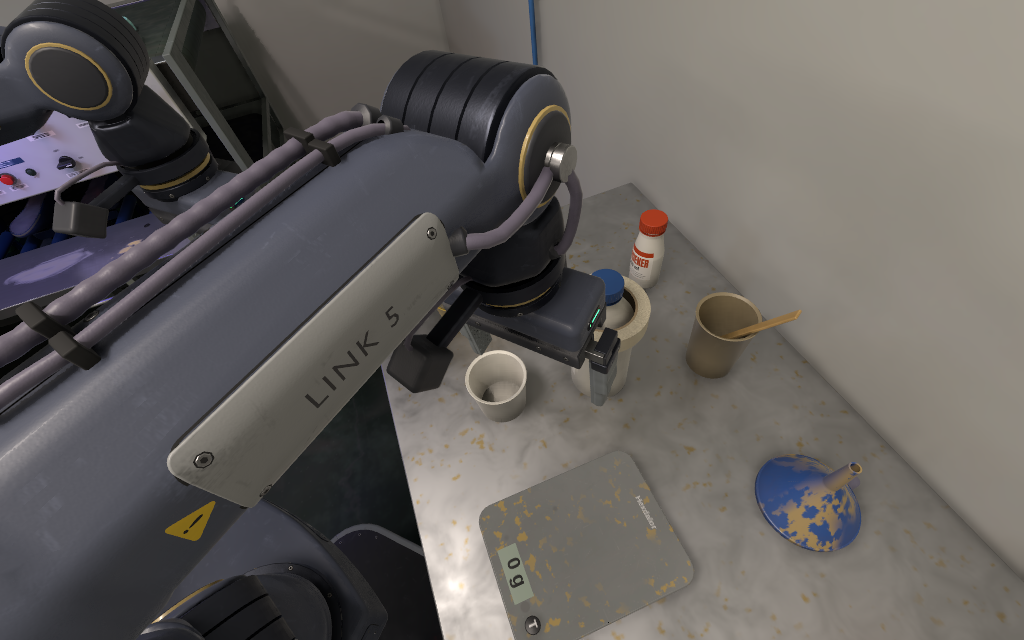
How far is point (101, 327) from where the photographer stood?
0.10m

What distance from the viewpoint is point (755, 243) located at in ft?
2.23

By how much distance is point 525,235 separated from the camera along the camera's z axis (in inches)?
8.38

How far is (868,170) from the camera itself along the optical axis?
1.566 ft

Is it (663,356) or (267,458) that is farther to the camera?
(663,356)

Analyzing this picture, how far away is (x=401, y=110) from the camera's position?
181 mm

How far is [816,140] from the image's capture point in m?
0.52

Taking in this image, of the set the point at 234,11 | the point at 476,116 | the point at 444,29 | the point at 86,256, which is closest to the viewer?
the point at 476,116

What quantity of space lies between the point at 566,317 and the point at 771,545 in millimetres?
466

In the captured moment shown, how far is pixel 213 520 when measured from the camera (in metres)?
0.12

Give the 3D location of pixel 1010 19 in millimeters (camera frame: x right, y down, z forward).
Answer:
(384, -232, 336)

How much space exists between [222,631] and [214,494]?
33.1 centimetres

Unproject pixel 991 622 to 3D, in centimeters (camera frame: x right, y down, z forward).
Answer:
(50.3, 31.7, 45.7)

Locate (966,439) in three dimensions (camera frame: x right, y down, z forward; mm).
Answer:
(502, 132, 481)

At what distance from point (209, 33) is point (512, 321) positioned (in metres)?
2.12

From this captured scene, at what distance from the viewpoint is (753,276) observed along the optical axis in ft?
2.33

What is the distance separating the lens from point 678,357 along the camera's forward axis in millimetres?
688

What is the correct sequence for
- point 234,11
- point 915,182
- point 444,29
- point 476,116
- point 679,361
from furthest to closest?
point 444,29, point 234,11, point 679,361, point 915,182, point 476,116

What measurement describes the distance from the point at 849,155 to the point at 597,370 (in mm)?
432

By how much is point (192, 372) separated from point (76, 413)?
0.074ft

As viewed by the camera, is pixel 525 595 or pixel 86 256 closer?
pixel 525 595

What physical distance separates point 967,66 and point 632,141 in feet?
1.89

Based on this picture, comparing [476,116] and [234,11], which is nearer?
[476,116]
